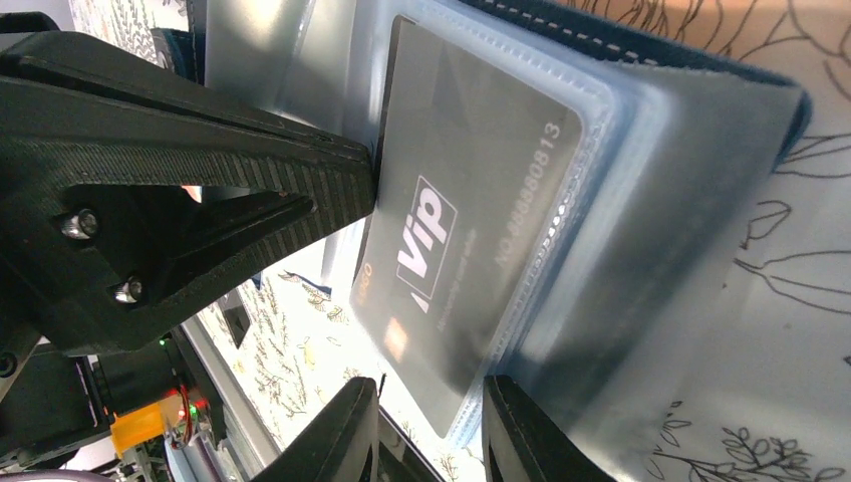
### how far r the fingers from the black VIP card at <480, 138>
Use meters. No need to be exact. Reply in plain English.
The distance from the fingertips to the black VIP card at <480, 138> is 0.06 m.

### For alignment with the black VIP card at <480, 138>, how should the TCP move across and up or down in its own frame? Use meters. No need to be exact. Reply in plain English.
To center the black VIP card at <480, 138> on the tool axis, the gripper moves 0.01 m right and 0.06 m up.

